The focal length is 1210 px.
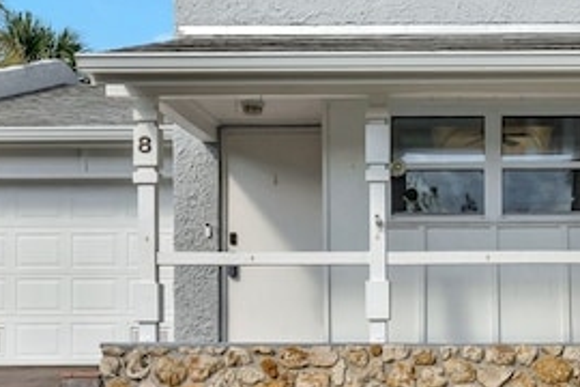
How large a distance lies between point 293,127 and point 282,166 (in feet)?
1.27

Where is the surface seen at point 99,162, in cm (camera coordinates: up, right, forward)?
(35, -204, 1341)

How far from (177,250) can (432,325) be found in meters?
2.57

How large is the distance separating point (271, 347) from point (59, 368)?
14.4ft

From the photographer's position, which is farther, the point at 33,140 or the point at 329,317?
the point at 33,140

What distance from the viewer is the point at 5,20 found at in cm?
2234

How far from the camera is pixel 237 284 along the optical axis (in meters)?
11.8

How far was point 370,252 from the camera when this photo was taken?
9.85 metres

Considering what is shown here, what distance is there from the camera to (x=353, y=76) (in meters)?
9.59

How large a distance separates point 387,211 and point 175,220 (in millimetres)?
2388

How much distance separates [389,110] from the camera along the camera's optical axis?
34.2 feet

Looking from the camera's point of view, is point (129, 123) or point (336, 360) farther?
point (129, 123)

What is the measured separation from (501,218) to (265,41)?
8.53ft

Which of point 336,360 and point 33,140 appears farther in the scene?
point 33,140

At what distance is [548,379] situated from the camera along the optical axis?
371 inches

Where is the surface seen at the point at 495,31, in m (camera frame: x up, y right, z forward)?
(1.52, 1.93, 11.24)

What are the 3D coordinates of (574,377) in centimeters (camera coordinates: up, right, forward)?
(-143, 221, 943)

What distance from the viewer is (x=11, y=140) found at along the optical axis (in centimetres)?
1328

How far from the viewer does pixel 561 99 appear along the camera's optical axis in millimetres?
10336

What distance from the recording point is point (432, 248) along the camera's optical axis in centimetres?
1072

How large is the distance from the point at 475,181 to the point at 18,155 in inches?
212
